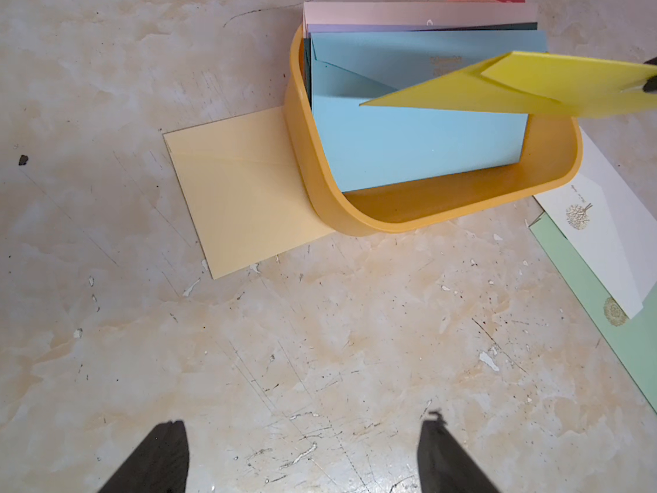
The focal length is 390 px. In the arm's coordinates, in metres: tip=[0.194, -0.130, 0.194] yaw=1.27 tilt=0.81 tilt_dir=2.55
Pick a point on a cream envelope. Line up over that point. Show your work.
Cream envelope: at (244, 191)
Where the gripper would land: (214, 388)
Offset right in the picture ≈ 0.015 m
Offset up in the picture ≈ 0.133 m
Picture right, in the arm's axes = (cos(yaw), sin(yaw)) = (cos(1.27), sin(1.27)) = (0.296, 0.955)
Picture up, in the arm's axes = (-sin(yaw), cos(yaw)) = (-0.955, 0.296)
Move = offset right × picture right + offset up × picture up = 0.015 × (0.296, 0.955) + 0.133 × (-0.955, 0.296) = (-0.123, 0.054) m
New position = tip + move = (0.194, -0.130) + (-0.123, 0.054) = (0.071, -0.076) m
Length of the move = √((-0.123)² + 0.054²) = 0.134 m
Already lined up (within 0.02 m)? 0.134 ≥ 0.02, so no
